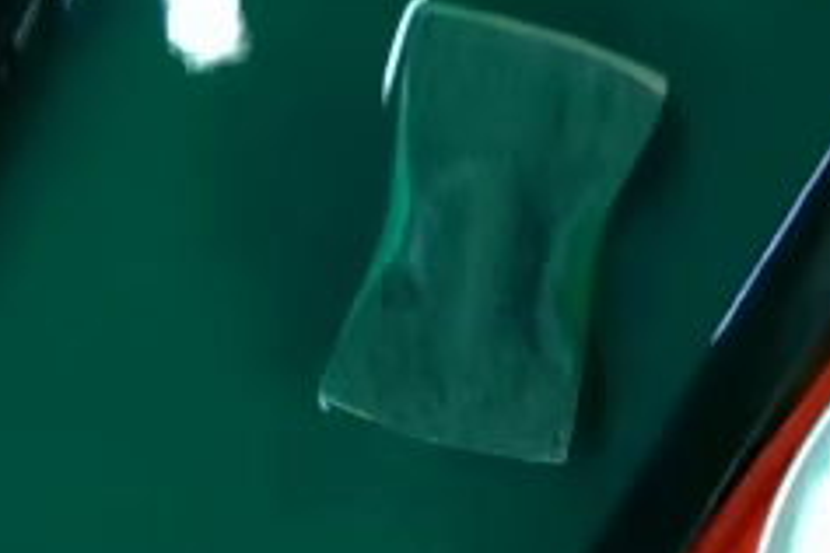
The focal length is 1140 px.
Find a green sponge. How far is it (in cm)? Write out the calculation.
Pixel: (523, 106)
Edge pixels: (430, 437), (540, 28)
Apparent size = √((540 - 430)² + (437 - 28)²) = 424 px
Real size ≈ 8.8 cm
Distance from the camera = focal length · real size / apparent size = 1140 · 8.8 / 424 = 23.7 cm
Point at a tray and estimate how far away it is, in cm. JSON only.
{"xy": [33, 477], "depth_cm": 27.0}
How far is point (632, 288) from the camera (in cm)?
26.5
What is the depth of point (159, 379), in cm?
26.6
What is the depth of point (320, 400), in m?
0.25
